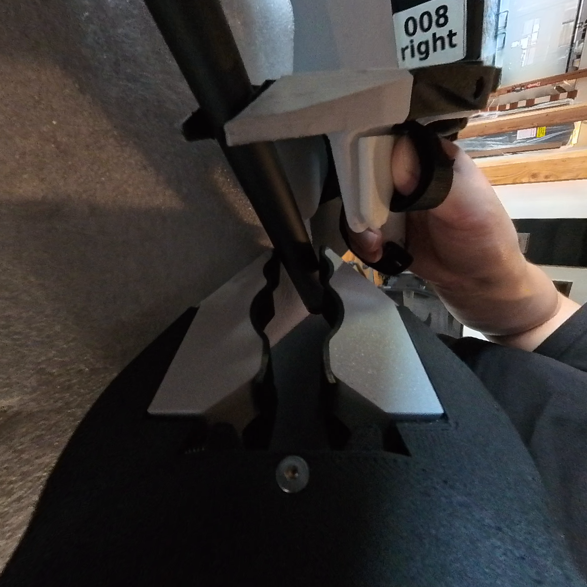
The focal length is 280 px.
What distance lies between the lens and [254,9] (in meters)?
0.12

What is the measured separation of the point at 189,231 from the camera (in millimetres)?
110

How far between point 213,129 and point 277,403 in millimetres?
147

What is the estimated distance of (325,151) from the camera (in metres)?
0.14

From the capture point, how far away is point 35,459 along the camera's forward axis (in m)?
0.08

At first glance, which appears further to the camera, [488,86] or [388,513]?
[488,86]

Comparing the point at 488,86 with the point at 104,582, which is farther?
the point at 488,86

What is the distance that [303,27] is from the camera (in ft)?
0.49

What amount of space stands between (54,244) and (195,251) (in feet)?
0.15

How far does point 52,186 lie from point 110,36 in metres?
0.05

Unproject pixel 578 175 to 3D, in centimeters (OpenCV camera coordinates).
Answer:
(201.9, -83.8, 189.5)

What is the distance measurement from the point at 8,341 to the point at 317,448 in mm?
183

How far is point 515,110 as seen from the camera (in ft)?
15.16

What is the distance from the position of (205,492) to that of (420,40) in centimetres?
22.7

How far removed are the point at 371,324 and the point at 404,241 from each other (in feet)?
0.40

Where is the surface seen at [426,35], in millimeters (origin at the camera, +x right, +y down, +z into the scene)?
(77, -148, 151)

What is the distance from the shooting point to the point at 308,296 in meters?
0.15

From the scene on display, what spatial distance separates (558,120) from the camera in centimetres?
320.1

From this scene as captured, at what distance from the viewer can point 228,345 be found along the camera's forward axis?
0.08 metres

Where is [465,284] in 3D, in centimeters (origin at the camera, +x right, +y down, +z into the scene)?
(12.5, -0.7, 20.2)
